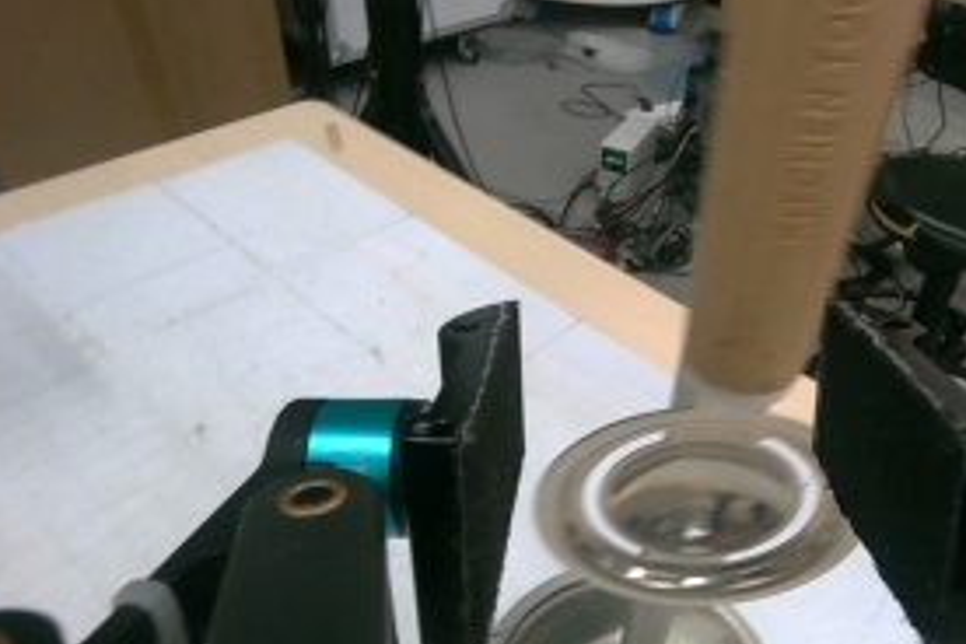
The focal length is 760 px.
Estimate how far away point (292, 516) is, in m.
0.063
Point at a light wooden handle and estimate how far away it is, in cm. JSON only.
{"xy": [824, 1], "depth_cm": 8.9}
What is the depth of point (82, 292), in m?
0.555
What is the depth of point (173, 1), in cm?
174.2
